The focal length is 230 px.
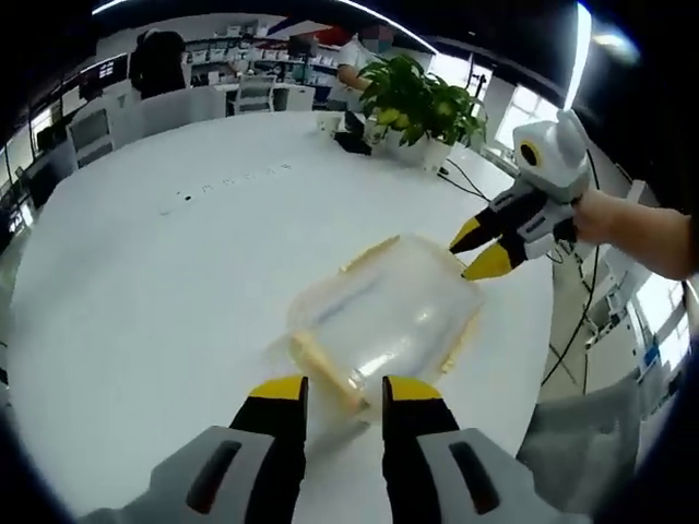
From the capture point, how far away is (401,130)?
0.498m

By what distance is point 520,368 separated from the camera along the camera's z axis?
235mm

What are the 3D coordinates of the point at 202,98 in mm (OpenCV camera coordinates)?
(-568, -680, 589)

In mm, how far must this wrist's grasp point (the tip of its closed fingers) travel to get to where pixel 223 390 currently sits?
117

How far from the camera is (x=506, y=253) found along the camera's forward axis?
0.169m

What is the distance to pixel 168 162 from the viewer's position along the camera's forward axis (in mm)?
377

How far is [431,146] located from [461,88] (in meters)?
0.200

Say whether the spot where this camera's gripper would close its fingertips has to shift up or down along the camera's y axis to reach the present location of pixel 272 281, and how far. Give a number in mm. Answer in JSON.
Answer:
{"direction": "up", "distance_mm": 38}

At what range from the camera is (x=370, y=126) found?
611 mm

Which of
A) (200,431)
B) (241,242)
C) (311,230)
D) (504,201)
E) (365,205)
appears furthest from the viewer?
(365,205)

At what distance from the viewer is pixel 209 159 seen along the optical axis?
403 mm

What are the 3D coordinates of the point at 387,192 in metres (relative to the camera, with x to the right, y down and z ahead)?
(0.084, -0.158, 0.448)

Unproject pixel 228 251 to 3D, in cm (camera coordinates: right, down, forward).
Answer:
(-14.2, -2.2, 25.5)

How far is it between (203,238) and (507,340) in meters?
0.443

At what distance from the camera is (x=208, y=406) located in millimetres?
141

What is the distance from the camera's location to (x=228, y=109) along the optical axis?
2153 mm

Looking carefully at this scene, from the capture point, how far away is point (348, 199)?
0.394 meters

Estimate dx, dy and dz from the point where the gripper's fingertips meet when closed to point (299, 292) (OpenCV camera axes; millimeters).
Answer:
(-46, -27, 119)

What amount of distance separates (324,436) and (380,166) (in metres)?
0.574

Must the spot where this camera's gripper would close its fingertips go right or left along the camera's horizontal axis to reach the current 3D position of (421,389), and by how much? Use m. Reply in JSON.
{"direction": "right", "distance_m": 0.036}

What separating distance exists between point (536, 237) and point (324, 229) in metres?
0.263

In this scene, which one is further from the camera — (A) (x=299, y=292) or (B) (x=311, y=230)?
(B) (x=311, y=230)

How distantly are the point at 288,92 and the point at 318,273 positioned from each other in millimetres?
3160

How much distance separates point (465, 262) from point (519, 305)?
13.3 cm

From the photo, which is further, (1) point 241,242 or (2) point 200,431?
(1) point 241,242

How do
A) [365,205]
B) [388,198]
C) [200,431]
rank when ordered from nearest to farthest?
1. [200,431]
2. [365,205]
3. [388,198]
